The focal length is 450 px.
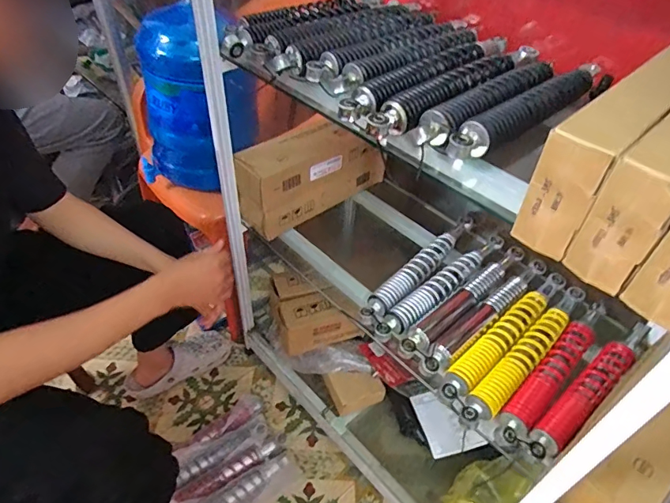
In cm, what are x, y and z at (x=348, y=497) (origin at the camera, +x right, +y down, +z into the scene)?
(2.9, 55.5, 102.0)

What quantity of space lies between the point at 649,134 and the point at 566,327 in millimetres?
476

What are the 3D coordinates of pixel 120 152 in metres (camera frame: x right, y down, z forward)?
(-0.726, -0.335, 1.531)

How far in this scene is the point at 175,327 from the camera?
1.10 metres

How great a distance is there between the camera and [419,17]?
759 mm

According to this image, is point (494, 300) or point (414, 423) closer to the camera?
point (494, 300)

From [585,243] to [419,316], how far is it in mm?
400

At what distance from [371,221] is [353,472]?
2.107 feet

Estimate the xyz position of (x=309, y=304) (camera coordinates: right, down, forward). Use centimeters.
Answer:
(-5.8, 11.9, 102.8)

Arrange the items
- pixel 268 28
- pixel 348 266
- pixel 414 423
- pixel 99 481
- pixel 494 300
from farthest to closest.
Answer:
pixel 348 266
pixel 414 423
pixel 494 300
pixel 268 28
pixel 99 481

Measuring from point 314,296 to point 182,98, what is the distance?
50.1 centimetres

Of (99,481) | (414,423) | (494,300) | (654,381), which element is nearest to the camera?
(654,381)

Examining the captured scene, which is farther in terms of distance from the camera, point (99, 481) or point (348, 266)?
point (348, 266)

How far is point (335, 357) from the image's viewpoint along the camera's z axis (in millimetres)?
1055

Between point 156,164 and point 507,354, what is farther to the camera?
point 156,164

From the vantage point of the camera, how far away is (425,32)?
0.72m

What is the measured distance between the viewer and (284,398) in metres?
1.18

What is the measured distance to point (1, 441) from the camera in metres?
0.58

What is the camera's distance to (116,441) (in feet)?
2.01

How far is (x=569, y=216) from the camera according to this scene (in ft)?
1.25

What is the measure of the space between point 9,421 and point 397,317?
56.8 cm

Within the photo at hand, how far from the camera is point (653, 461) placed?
1.803 feet

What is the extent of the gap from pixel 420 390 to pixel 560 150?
0.80 meters
